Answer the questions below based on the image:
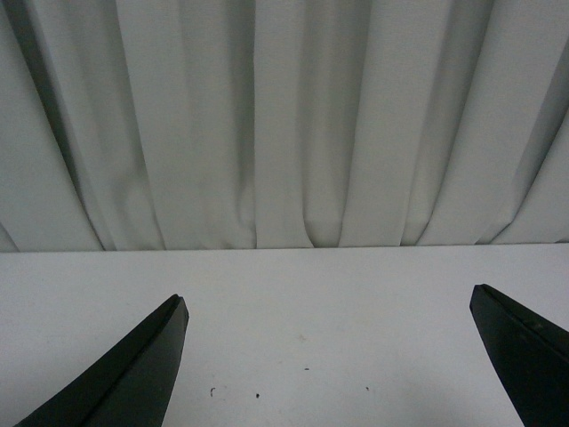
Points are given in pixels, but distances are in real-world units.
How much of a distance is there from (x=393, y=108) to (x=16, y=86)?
0.43 m

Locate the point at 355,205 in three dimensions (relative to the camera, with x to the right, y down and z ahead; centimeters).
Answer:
(9.7, -1.6, 49.1)

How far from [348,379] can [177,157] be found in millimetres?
323

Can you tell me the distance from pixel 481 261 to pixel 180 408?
455 mm

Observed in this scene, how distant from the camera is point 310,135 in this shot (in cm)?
43.8

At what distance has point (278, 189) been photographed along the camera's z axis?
467mm

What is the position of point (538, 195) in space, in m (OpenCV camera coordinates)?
(0.350, -0.031, 0.485)

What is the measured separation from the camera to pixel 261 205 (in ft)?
1.59

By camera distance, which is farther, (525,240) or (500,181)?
(525,240)

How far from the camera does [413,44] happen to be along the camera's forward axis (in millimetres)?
360

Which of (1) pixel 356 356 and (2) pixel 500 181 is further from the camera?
(2) pixel 500 181

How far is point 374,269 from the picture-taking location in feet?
1.69

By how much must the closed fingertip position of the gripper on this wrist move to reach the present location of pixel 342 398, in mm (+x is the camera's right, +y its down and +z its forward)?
(49, 154, 245)

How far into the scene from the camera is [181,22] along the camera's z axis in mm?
355

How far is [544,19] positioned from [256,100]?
11.74 inches

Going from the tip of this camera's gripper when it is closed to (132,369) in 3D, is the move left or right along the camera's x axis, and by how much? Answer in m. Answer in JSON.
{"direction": "left", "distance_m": 0.041}

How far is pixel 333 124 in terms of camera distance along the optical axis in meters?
0.44

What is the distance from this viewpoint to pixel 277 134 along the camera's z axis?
0.41 meters

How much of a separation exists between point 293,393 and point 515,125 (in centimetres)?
39.0

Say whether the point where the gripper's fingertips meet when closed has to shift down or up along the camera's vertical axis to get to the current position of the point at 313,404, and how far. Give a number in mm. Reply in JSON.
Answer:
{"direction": "down", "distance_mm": 158}

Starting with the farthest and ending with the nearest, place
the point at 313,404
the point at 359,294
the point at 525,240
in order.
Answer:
the point at 525,240 > the point at 359,294 > the point at 313,404

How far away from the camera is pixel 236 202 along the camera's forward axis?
0.49 meters

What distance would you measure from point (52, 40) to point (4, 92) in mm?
93

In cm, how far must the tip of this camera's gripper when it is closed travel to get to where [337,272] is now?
41.9

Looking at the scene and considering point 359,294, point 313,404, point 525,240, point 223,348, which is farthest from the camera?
point 525,240

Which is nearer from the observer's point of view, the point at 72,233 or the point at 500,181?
the point at 500,181

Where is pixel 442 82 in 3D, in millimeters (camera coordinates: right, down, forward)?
(181, -156, 404)
